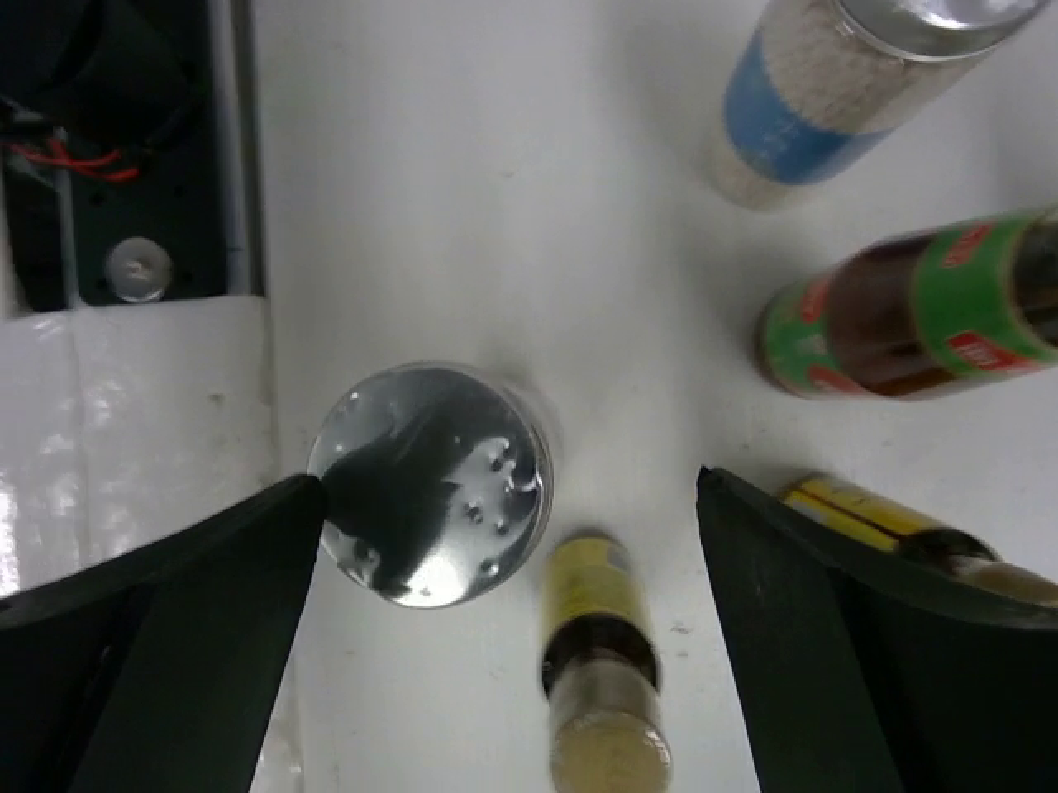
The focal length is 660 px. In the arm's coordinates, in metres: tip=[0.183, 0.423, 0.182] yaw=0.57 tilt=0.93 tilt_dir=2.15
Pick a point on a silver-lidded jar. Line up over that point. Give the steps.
Silver-lidded jar: at (433, 481)
Where the gripper would land: (509, 485)
Offset right in the picture ≈ -0.017 m
Offset up in the picture ≈ 0.001 m
Picture right, in the arm's axes = (cos(yaw), sin(yaw)) = (cos(0.57), sin(0.57)) = (0.842, 0.540)
Picture up, in the arm's axes = (-sin(yaw), cos(yaw)) = (-0.540, 0.842)
Move = offset right × picture right + offset up × picture up = -0.017 × (0.842, 0.540) + 0.001 × (-0.540, 0.842) = (-0.015, -0.008) m
Goal = tip + move = (0.183, 0.423) + (-0.015, -0.008) = (0.168, 0.415) m
Distance to move = √((-0.015)² + (-0.008)²) = 0.017 m
Lined up to begin with (within 0.02 m)? 0.017 < 0.02, so yes
